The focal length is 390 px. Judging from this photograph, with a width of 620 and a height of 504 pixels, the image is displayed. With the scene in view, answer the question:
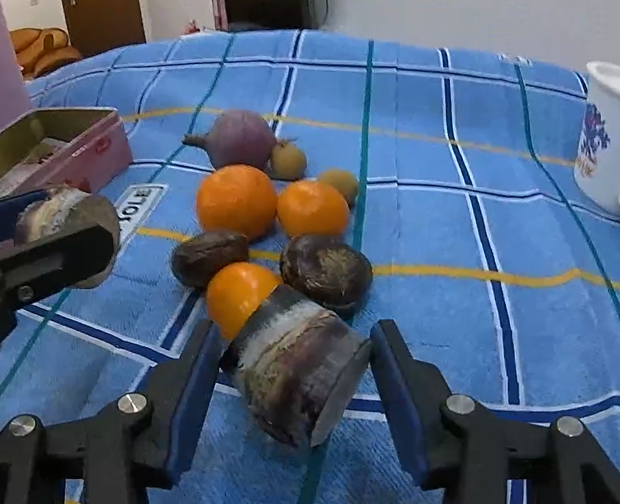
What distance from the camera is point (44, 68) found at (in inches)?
98.13

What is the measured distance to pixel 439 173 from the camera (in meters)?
0.261

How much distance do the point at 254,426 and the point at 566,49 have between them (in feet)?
4.177

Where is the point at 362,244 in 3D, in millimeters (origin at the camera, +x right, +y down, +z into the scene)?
(29, -4, 213)

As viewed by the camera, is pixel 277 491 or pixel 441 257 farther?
pixel 441 257

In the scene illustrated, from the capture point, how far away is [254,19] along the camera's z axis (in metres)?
1.814

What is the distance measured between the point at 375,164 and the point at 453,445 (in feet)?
0.756

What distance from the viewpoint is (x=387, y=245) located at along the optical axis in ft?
0.694

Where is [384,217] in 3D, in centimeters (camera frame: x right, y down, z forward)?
(4.5, -2.0, 22.9)

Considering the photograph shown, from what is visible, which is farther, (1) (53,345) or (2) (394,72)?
(2) (394,72)

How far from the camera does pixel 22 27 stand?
2.664 meters

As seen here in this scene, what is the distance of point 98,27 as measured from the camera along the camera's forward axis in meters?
3.211

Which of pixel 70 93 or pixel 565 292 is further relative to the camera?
pixel 70 93

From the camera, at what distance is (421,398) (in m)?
0.083

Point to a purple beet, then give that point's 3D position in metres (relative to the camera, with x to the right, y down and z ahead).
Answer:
[242,139], at (-0.044, -0.074, 0.244)

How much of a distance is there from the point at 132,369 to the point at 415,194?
194 mm

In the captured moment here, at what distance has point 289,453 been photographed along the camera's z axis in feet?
0.420

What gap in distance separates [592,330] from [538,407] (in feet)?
0.176
